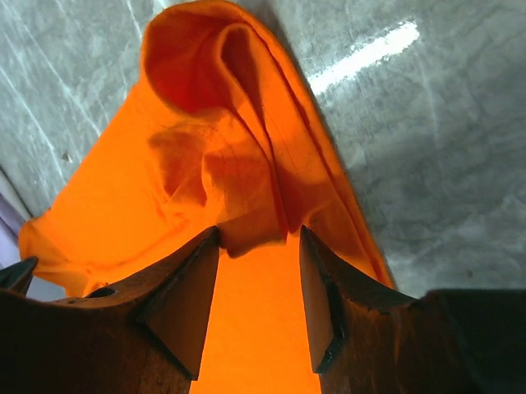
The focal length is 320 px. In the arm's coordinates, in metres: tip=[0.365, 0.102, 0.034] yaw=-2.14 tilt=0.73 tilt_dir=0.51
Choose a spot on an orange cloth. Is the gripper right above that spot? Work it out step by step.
Orange cloth: pixel (216, 139)
Going straight down, the gripper lands at: (258, 235)
Offset right in the picture ≈ -0.030 m
Offset up in the picture ≈ 0.038 m
Picture right, in the arm's axes = (cos(yaw), sin(yaw)) = (cos(-2.14), sin(-2.14)) = (-0.539, -0.842)
Picture up, in the arm's axes = (-sin(yaw), cos(yaw)) = (0.842, -0.539)
Move = offset right × picture right + offset up × picture up = -0.030 × (-0.539, -0.842) + 0.038 × (0.842, -0.539) = (0.048, 0.005) m
Goal = tip + move = (0.365, 0.102) + (0.048, 0.005) = (0.413, 0.107) m
Length of the move = √(0.048² + 0.005²) = 0.048 m
Lined up (within 0.02 m)? 0.048 ≥ 0.02, so no
